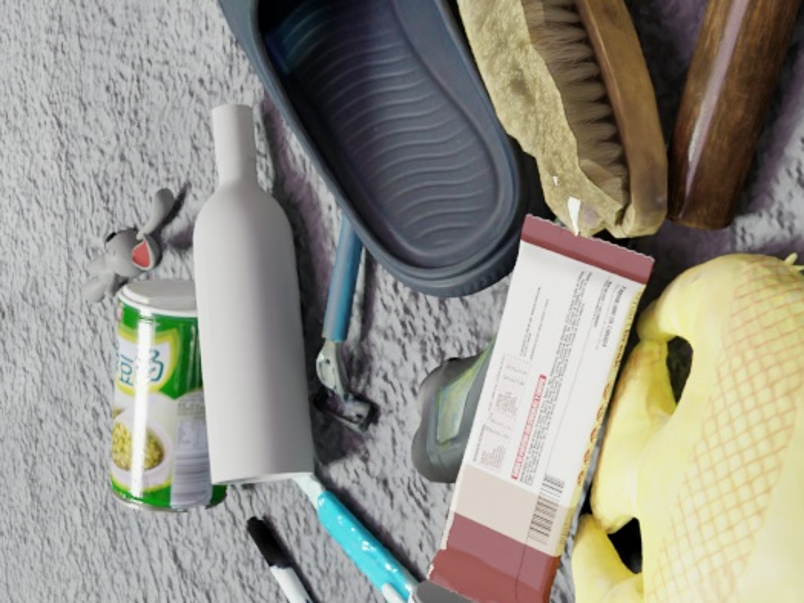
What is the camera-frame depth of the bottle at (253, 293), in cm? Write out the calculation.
Edges: (231, 104), (265, 482)
Real span across the view ≈ 19.7 cm
Span in the image = √((265 − 231)² + (482 − 104)²) = 380 px
Focal length ≈ 1410 px
Distance = focal length × real span / span in the image = 1410 × 19.7 / 380 = 73.1 cm
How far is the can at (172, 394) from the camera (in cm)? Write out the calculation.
Edges: (135, 280), (171, 510)
Real span across the view ≈ 13.0 cm
Span in the image = √((171 − 135)² + (510 − 280)²) = 233 px
Distance = focal length × real span / span in the image = 1410 × 13.0 / 233 = 78.7 cm
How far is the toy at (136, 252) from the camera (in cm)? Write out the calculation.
Edges: (84, 287), (177, 202)
Real span across the view ≈ 7.6 cm
Span in the image = √((177 − 84)² + (287 − 202)²) = 126 px
Distance = focal length × real span / span in the image = 1410 × 7.6 / 126 = 85.0 cm
